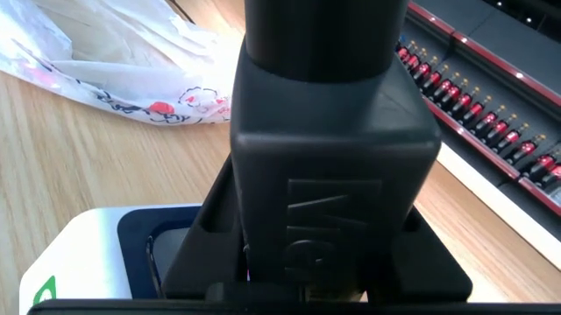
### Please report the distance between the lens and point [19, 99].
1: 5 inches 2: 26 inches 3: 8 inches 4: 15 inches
3

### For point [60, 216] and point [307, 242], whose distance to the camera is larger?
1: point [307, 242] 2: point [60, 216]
2

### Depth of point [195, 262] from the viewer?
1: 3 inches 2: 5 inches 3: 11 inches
1

